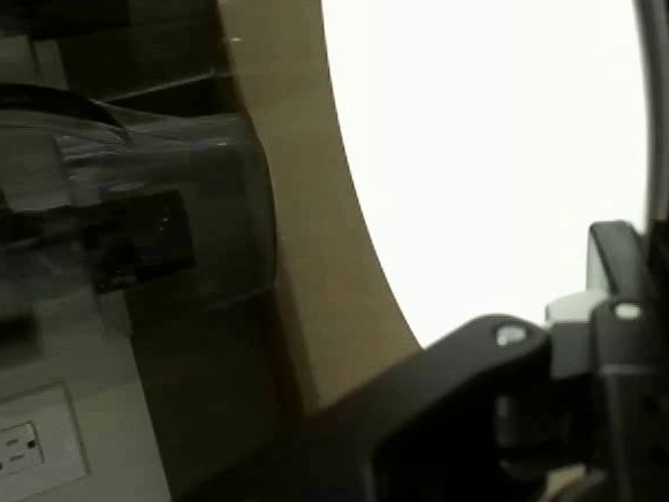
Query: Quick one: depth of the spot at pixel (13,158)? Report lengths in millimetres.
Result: 568 millimetres
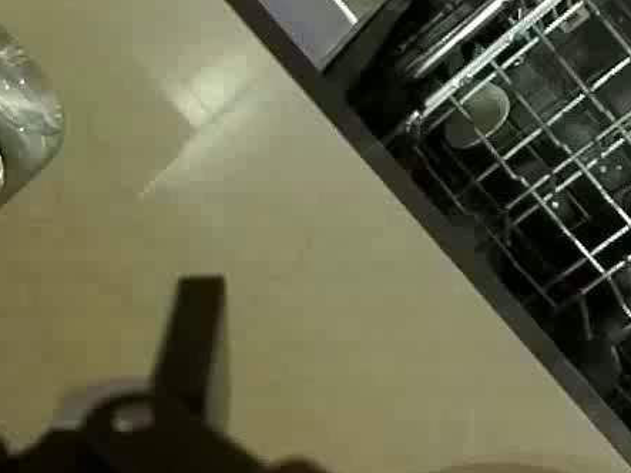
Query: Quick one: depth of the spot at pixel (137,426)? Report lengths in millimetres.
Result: 114 millimetres
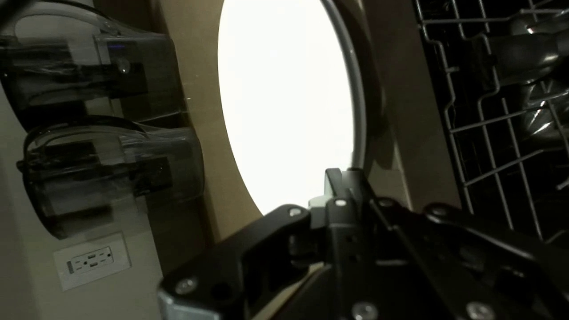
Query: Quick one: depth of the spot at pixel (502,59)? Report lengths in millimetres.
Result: 337 millimetres
